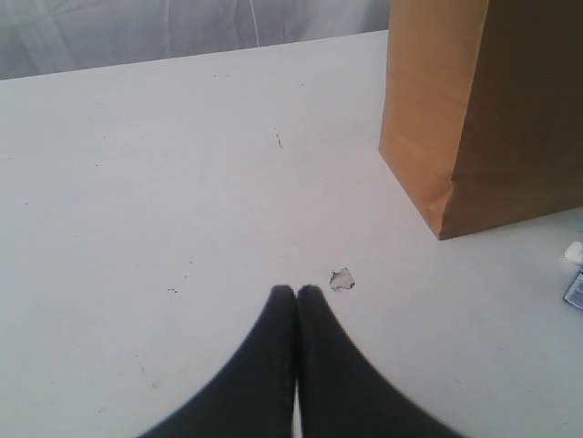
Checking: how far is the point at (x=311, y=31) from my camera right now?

81.3 cm

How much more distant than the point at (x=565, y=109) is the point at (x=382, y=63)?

34.3 cm

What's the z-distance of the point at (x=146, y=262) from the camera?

41.2 cm

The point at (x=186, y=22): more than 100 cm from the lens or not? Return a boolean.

False

